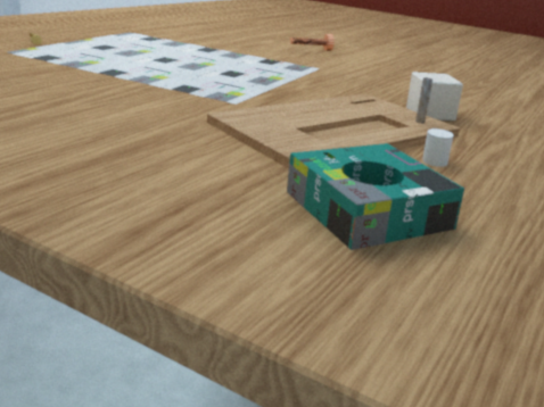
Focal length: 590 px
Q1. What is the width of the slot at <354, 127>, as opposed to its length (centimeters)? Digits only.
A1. 3.7

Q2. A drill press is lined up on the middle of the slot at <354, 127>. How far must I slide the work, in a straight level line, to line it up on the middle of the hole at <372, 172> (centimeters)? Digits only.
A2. 14.9

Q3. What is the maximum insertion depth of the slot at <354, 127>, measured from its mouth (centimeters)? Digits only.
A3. 0.6

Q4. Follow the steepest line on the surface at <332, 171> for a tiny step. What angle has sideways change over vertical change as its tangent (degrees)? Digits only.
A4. 90

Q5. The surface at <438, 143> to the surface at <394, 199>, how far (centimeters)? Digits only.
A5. 14.2

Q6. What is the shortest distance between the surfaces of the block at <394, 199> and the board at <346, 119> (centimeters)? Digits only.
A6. 2.7

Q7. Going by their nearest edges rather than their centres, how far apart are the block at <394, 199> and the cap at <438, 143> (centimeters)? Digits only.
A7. 5.7

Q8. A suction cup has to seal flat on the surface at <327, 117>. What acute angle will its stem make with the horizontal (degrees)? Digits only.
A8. 88

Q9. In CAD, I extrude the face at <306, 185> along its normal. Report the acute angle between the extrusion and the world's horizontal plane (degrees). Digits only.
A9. 0

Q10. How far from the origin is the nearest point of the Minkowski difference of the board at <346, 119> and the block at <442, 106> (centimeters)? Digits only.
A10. 0.5

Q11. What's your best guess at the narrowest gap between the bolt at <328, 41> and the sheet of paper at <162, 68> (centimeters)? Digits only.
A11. 8.6

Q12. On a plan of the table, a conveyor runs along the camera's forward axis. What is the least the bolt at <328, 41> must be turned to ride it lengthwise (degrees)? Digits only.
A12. 75

